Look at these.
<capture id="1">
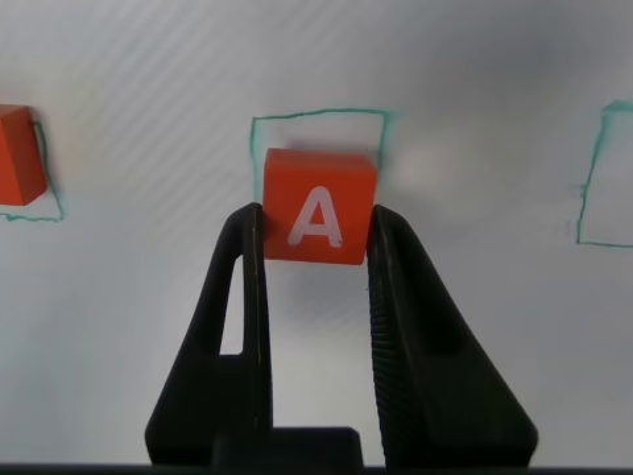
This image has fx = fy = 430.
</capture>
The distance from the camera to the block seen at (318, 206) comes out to 12 cm.
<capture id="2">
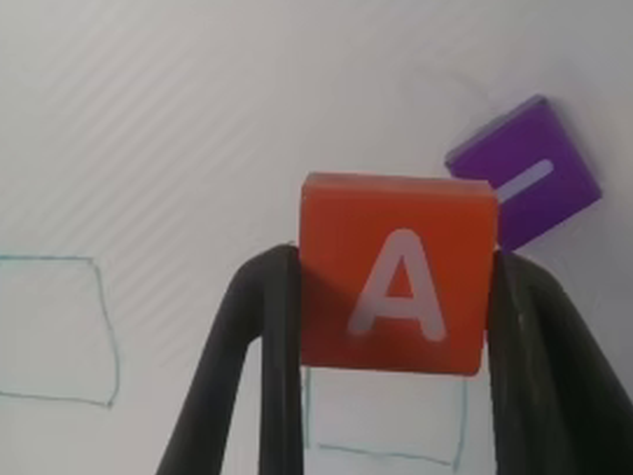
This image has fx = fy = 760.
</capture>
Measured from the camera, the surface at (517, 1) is 20 cm away.
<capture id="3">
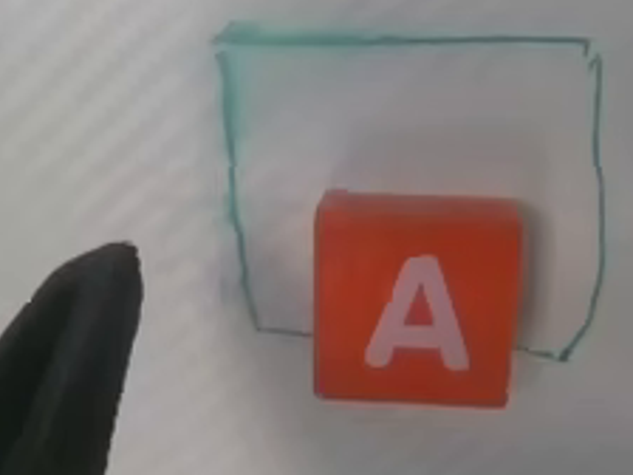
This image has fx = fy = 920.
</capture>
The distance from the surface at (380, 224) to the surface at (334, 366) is 2 cm.
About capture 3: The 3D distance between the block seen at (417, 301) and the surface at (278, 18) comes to 5 cm.
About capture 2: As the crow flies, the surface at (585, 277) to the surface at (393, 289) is 11 cm.
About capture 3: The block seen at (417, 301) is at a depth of 13 cm.
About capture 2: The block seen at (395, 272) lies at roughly 12 cm from the camera.
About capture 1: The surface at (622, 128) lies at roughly 14 cm from the camera.
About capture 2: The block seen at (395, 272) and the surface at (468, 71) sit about 10 cm from each other.
